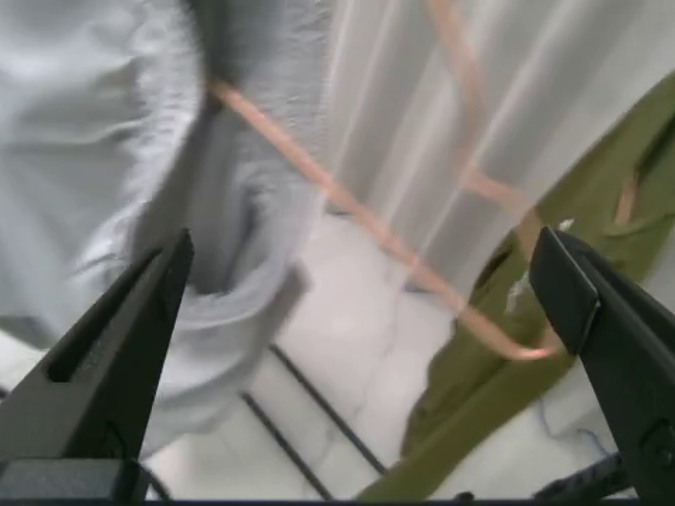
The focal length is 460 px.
Depth to the surface at (364, 34), please.
About 1.33 meters
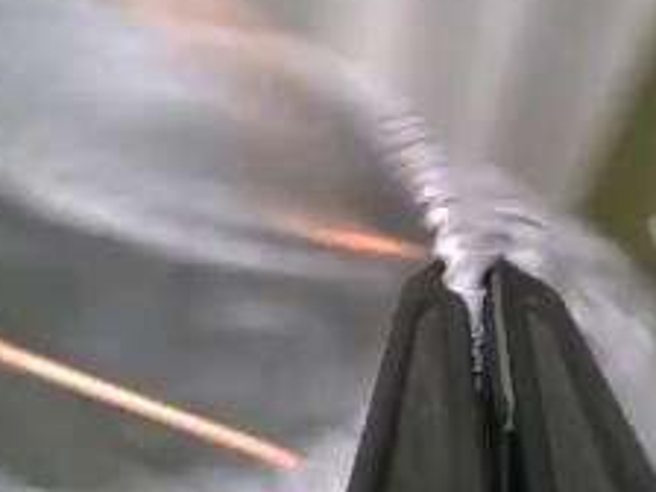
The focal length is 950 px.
Depth to the surface at (490, 121), please.
About 1.20 meters
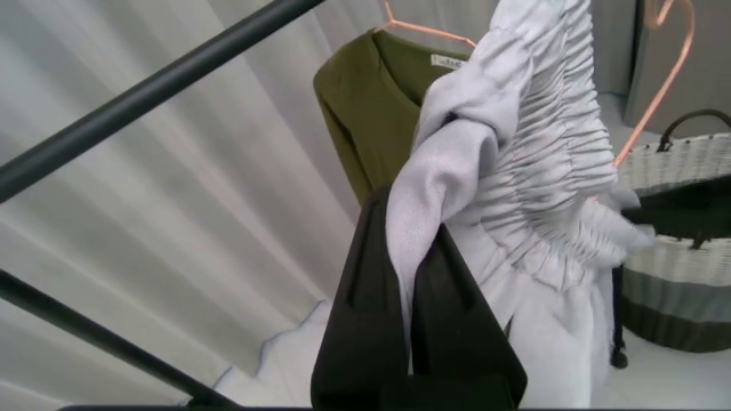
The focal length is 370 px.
Depth to the surface at (34, 22), please.
About 0.73 meters
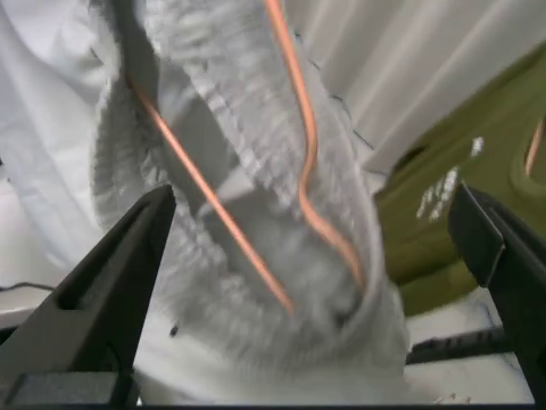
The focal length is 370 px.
Depth to the surface at (406, 76), please.
About 1.25 meters
